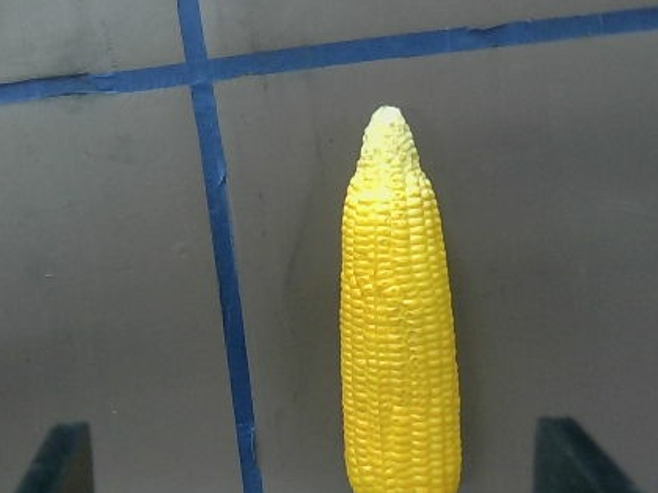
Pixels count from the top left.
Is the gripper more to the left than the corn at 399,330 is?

Yes

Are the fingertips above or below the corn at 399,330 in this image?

In the image, the fingertips are below the corn at 399,330.

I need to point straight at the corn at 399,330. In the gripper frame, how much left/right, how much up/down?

The sideways and vertical offset from the gripper's axis to the corn at 399,330 is 4.9 cm to the right and 2.0 cm down.

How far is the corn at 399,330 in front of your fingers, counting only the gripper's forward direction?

The corn at 399,330 lies ahead of the gripper tips, along the gripper axis, by 13.7 cm.

